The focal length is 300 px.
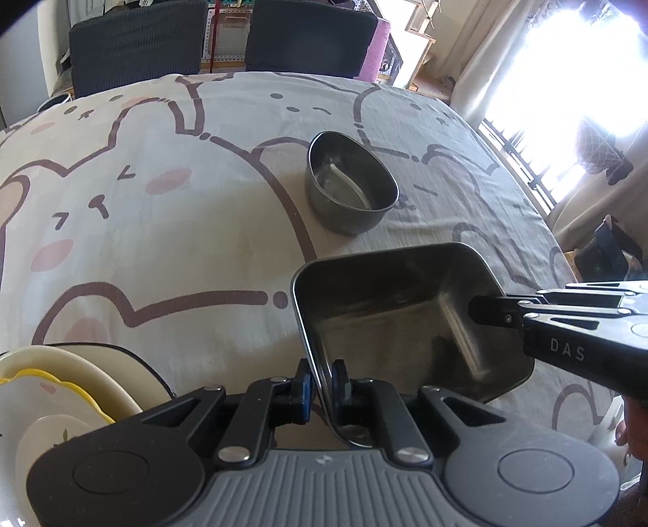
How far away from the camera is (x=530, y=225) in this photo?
0.409 m

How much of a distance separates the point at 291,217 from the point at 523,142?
2839 millimetres

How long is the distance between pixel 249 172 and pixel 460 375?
0.913ft

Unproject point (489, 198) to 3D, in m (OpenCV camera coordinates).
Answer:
(0.258, -0.152, 0.402)

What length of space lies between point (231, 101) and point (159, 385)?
1.299ft

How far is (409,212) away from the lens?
330 millimetres

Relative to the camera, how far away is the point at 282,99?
0.389 m

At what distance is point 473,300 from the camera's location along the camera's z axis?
19.5 cm

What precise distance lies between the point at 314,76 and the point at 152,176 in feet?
1.235

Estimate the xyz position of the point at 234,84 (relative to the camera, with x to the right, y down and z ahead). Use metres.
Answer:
(-0.141, -0.337, 0.382)

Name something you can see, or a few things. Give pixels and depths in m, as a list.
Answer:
- oval steel bowl (348,191): 0.313 m
- bear-print tablecloth (182,251): 0.238 m
- rectangular steel tray (397,324): 0.218 m

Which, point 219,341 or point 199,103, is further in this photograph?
point 199,103

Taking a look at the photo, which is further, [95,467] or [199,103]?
[199,103]

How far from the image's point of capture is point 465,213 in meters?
0.363

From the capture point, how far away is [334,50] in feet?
2.441

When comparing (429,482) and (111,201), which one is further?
(111,201)

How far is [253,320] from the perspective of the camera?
0.747 feet

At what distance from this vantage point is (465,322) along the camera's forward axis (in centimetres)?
20.7
